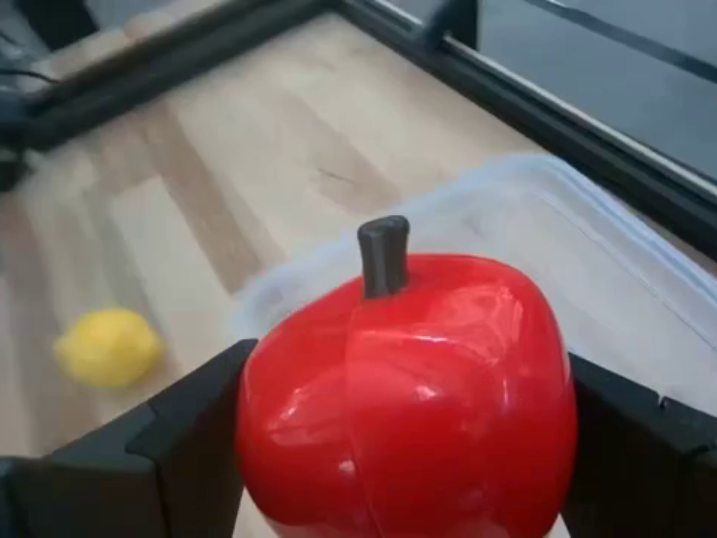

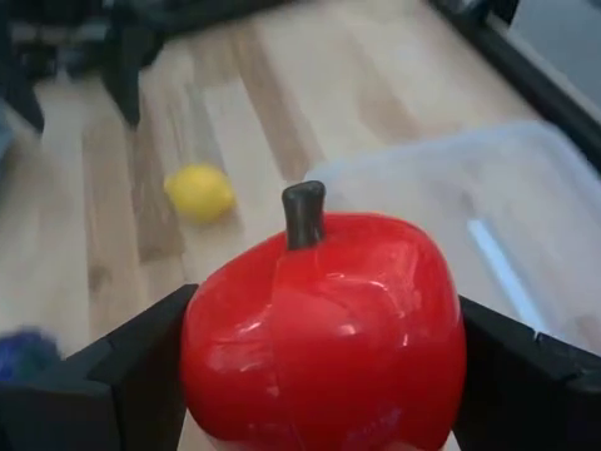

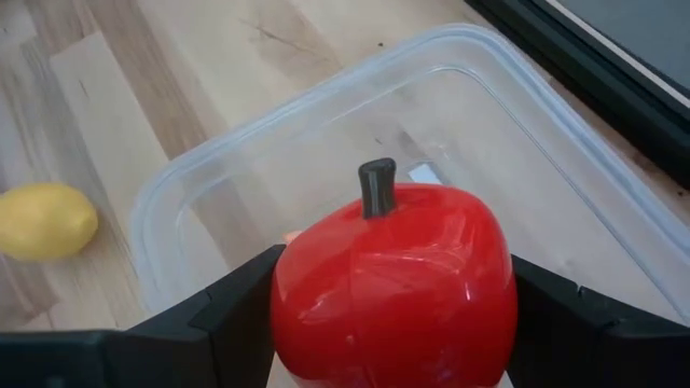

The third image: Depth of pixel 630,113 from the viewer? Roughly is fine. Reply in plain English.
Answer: The distance from the camera to pixel 630,113 comes out to 7 in.
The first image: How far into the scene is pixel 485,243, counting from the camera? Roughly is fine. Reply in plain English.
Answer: Pixel 485,243 appears at a camera distance of 11 in.
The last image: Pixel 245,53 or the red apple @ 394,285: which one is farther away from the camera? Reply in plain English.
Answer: Of pixel 245,53 and the red apple @ 394,285, the camera is farther from pixel 245,53.
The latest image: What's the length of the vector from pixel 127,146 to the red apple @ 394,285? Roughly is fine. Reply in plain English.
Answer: The direct distance between pixel 127,146 and the red apple @ 394,285 works out to 9 in.
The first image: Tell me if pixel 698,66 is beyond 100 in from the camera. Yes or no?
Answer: No
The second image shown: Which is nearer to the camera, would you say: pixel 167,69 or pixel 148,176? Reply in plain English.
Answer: Between pixel 167,69 and pixel 148,176, the lens is nearest to pixel 148,176.
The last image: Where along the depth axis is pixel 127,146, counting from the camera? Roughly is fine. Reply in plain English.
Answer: The range from the camera to pixel 127,146 is 9 in.
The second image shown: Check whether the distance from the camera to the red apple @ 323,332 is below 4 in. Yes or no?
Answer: Yes
